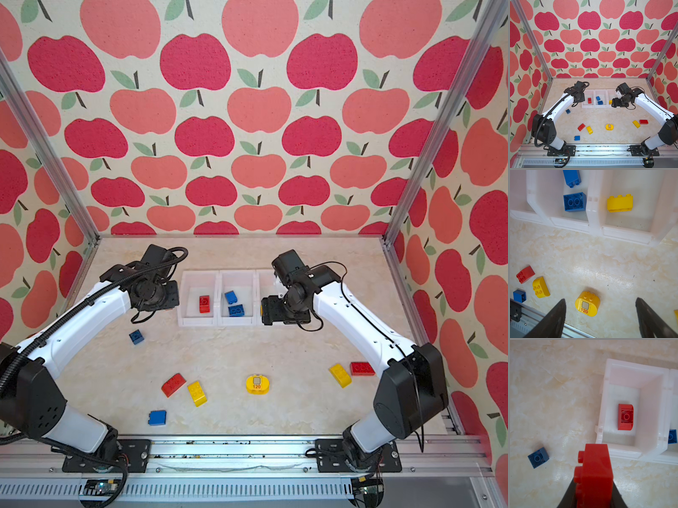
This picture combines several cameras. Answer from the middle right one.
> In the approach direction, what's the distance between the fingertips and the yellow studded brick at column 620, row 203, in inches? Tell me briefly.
The yellow studded brick at column 620, row 203 is 5.3 inches ahead.
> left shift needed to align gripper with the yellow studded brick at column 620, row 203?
No.
